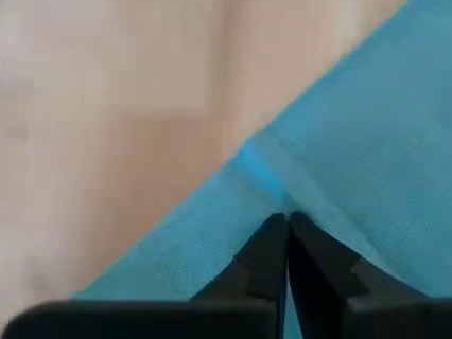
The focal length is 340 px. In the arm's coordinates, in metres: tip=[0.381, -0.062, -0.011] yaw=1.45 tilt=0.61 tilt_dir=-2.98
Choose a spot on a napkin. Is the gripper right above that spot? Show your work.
Napkin: pixel (260, 176)
Spot straight below the gripper: (286, 234)
Gap right in the image ≈ -0.008 m
Gap up in the image ≈ 0.018 m
Image right, in the arm's axes = (cos(yaw), sin(yaw)) = (cos(1.45), sin(1.45)) = (0.121, 0.993)
Image up, in the arm's axes = (-sin(yaw), cos(yaw)) = (-0.993, 0.121)
Move = gap right × image right + gap up × image up = -0.008 × (0.121, 0.993) + 0.018 × (-0.993, 0.121) = (-0.019, -0.006) m
Target = tip + move = (0.381, -0.062) + (-0.019, -0.006) = (0.362, -0.068) m
Distance to move = √((-0.019)² + (-0.006)²) = 0.01992 m
Lined up (within 0.02 m)? 0.01992 < 0.02, so yes
